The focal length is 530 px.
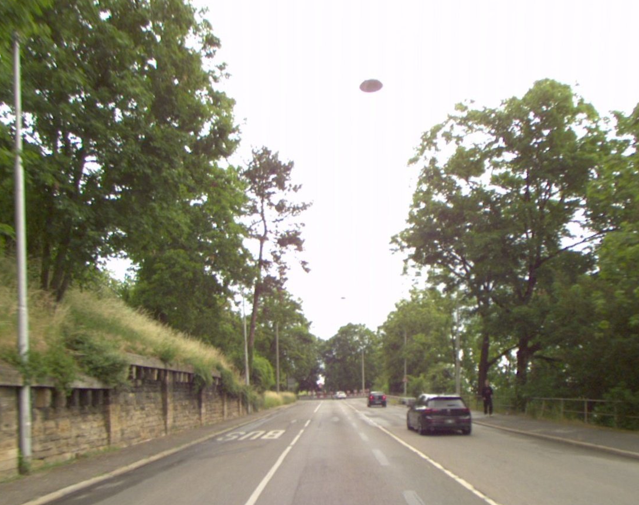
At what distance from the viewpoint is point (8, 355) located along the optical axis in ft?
32.2

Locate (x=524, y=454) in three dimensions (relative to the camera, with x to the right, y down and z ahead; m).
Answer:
(5.53, 5.33, 13.39)

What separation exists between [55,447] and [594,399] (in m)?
17.8

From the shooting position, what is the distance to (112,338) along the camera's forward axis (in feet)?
54.1

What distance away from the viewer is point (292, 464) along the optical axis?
1163cm

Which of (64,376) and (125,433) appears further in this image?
(125,433)

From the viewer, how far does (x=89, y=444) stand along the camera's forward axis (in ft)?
40.3

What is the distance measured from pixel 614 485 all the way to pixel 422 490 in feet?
11.5

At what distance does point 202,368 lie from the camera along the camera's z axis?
2290 centimetres

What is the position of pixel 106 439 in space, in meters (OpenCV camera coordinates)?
(-5.64, 4.86, 13.36)

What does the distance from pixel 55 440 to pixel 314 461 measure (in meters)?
5.88

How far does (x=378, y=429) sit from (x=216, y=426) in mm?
7786

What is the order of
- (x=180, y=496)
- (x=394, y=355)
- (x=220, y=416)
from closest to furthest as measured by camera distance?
(x=180, y=496) < (x=220, y=416) < (x=394, y=355)

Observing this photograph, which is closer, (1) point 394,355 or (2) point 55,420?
(2) point 55,420

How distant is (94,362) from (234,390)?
686 inches

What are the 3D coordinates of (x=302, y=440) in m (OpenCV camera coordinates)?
(-0.60, 6.40, 17.46)

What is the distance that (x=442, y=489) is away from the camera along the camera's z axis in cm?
849

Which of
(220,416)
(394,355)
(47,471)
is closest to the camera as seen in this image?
(47,471)

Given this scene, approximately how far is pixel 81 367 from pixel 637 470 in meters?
12.8

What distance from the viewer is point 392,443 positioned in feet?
55.0

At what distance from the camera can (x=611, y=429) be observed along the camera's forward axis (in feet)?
62.1

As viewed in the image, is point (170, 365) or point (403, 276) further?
point (403, 276)

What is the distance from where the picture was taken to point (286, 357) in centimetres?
7120
